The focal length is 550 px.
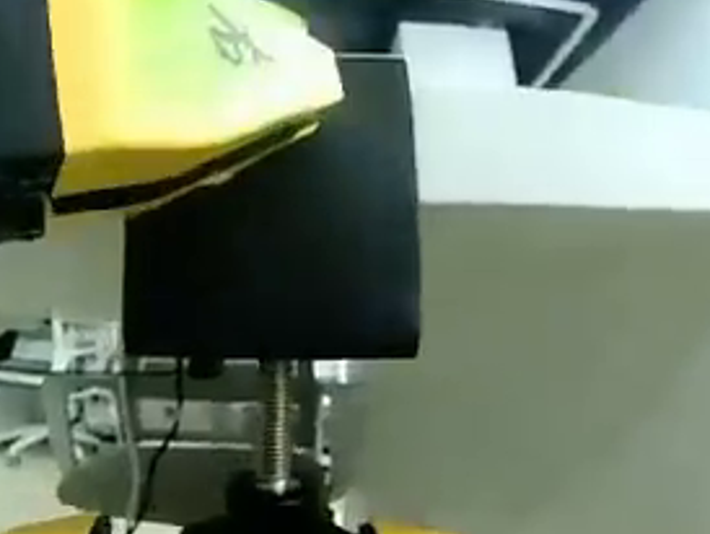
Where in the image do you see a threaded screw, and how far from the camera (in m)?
(283,426), 0.106 m

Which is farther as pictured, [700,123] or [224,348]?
[700,123]

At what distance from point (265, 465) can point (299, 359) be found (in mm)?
34

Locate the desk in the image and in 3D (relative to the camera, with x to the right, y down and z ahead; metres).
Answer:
[607, 193], at (0.050, -0.014, 0.098)

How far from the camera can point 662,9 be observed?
2.544 m

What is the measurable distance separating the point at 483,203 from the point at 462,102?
0.061ft

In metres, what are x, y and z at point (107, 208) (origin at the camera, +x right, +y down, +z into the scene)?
(-0.034, -0.008, 0.071)

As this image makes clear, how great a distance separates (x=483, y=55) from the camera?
3270 mm

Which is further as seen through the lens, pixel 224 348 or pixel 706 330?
pixel 706 330

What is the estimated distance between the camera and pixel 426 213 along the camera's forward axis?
3.89 inches

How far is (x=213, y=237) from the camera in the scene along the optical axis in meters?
0.084

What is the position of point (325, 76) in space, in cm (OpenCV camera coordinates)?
(-0.4, -2.7, 7.5)

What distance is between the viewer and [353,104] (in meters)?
0.089

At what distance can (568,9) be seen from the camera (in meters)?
3.139

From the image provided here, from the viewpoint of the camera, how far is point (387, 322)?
0.283 feet

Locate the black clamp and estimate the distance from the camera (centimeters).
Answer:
(270, 244), 8.5 centimeters

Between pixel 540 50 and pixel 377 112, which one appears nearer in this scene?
pixel 377 112

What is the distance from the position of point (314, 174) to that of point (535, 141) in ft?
0.140

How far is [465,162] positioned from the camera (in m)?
0.095
